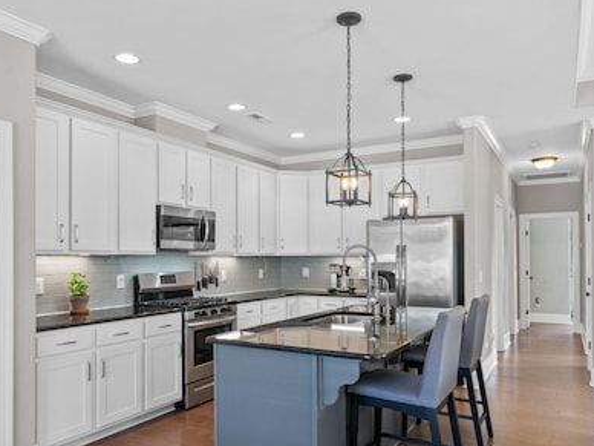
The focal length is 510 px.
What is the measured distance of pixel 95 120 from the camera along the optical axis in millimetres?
3818

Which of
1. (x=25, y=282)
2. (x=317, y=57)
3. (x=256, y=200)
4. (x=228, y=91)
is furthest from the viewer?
(x=256, y=200)

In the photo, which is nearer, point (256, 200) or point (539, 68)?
point (539, 68)

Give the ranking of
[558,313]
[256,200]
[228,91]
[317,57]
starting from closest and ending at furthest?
1. [317,57]
2. [228,91]
3. [256,200]
4. [558,313]

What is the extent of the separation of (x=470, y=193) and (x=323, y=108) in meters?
1.68

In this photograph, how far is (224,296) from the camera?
554 centimetres

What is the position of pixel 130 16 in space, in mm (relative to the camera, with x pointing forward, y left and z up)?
(2962, 946, 1166)

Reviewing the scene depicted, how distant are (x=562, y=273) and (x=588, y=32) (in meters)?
7.23

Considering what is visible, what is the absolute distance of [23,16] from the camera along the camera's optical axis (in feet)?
9.54

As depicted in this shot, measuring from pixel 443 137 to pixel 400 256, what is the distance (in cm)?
212

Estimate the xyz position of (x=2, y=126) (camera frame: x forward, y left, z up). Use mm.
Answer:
(2856, 1657, 538)

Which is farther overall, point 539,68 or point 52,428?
point 539,68

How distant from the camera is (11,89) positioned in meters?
2.94

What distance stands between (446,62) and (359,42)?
74 cm

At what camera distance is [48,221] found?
3420 millimetres

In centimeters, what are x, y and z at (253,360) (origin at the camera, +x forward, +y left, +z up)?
(255, 22, -70)

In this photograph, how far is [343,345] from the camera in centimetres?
247

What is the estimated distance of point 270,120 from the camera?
514 cm

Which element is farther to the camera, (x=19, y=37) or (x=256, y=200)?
(x=256, y=200)

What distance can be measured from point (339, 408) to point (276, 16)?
2180mm

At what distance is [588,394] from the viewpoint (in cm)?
483

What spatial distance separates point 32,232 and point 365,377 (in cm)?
212

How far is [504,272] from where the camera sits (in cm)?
733
